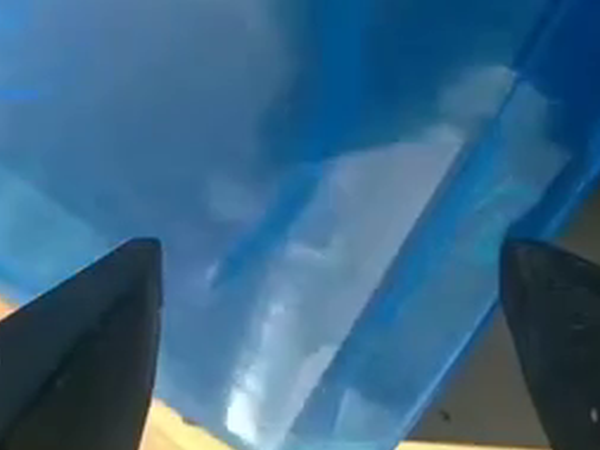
[INFO] depth at pixel 337,58: 12.9 centimetres
[INFO] pixel 468,36 z-depth: 11.7 centimetres
[INFO] distance from camera to pixel 385,43: 12.4 centimetres
[INFO] sensor-to-pixel 302,91 distance: 13.5 centimetres
[INFO] pixel 356,193 z distance from camera: 13.7 centimetres
